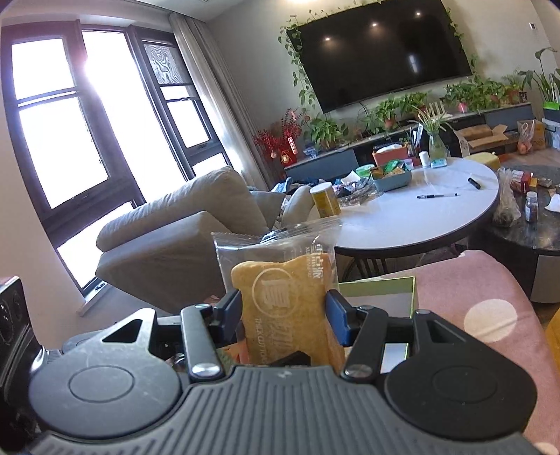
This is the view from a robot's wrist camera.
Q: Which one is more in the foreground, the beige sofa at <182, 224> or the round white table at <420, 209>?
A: The nearer to the camera, of the beige sofa at <182, 224> and the round white table at <420, 209>, is the beige sofa.
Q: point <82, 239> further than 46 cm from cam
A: yes
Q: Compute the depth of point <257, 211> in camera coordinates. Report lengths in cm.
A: Measured from the camera, point <257, 211> is 69.1 cm away.
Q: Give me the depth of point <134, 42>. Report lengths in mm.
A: Seen from the camera, point <134, 42> lies at a depth of 1406 mm.
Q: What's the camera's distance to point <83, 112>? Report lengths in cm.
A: In this image, the depth of point <83, 112> is roughly 105.0 cm.
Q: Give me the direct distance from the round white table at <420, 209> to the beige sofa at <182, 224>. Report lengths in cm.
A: Between the round white table at <420, 209> and the beige sofa at <182, 224>, the distance is 66.4 cm.
